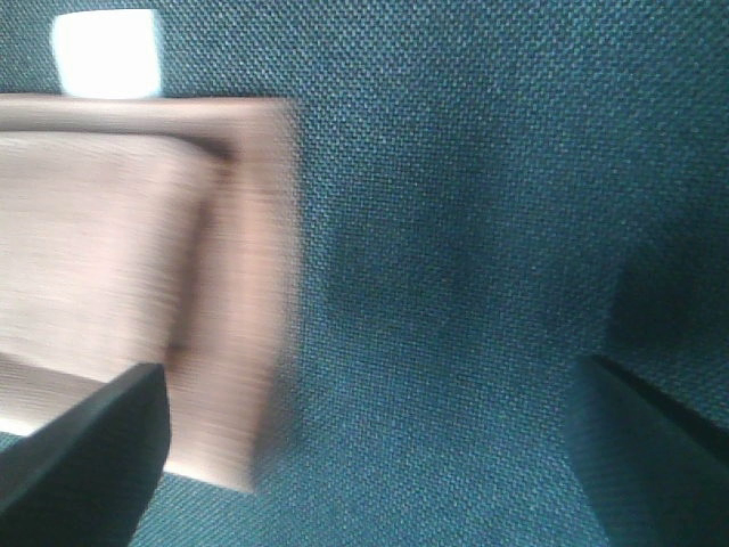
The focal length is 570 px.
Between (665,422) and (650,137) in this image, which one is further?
(650,137)

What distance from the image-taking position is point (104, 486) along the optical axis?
0.304ft

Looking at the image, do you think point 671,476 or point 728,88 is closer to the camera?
point 671,476

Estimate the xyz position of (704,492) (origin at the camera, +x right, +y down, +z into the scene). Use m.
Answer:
(0.045, 0.032, 0.077)

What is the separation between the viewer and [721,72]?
0.11 meters

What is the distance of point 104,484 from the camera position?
0.304 feet

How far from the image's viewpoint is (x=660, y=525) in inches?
3.47

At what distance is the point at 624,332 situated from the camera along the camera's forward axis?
128 millimetres

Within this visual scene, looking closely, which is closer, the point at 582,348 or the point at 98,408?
the point at 98,408

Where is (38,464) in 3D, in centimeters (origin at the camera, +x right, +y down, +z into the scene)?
(-4.5, 2.9, 7.9)

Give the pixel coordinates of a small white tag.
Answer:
[106,55]

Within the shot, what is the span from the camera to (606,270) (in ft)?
0.42

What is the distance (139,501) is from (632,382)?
0.09 m

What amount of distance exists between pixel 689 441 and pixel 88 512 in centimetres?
9.0

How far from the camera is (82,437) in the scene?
0.285 feet

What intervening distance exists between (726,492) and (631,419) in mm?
23

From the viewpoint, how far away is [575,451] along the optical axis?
11.6 centimetres
